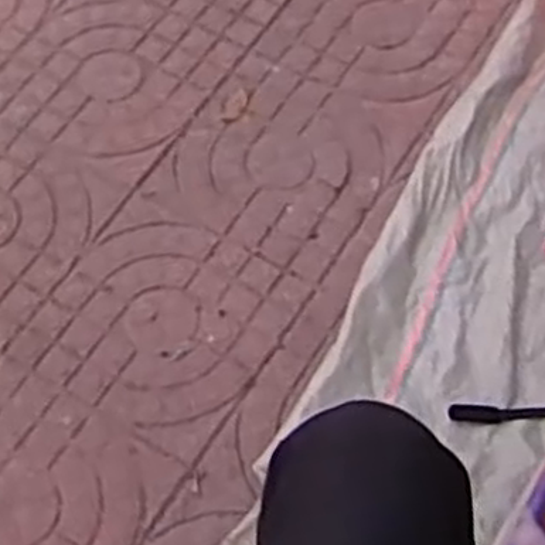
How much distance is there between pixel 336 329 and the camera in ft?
3.67

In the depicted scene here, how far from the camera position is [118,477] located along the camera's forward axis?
1.04 metres

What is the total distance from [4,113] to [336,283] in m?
0.47

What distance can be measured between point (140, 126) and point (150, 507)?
481 millimetres

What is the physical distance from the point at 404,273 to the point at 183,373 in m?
0.27

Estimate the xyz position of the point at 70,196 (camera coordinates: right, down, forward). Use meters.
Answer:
(-0.240, -0.090, 1.217)

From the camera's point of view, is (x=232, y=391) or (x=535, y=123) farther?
(x=535, y=123)

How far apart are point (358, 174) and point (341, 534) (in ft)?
2.44

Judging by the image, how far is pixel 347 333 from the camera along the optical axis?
3.615ft

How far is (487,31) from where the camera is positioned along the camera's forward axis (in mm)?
1334

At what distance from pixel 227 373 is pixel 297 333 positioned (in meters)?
0.09

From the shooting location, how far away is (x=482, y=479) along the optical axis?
3.408 feet

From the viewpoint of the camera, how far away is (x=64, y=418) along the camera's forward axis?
107.4 centimetres

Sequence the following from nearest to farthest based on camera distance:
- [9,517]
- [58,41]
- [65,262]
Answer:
[9,517] < [65,262] < [58,41]

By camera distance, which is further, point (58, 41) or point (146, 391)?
point (58, 41)

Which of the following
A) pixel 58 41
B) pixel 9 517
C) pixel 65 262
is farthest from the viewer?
pixel 58 41

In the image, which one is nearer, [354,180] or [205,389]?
[205,389]

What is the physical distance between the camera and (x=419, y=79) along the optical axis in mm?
1298

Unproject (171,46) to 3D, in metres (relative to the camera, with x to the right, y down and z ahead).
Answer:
(-0.129, -0.291, 1.327)

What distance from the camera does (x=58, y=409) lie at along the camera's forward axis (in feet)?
3.54

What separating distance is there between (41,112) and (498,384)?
64.1 cm

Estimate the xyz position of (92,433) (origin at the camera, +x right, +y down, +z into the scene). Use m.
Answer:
(-0.190, 0.170, 1.065)

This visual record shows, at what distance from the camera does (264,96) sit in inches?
50.63
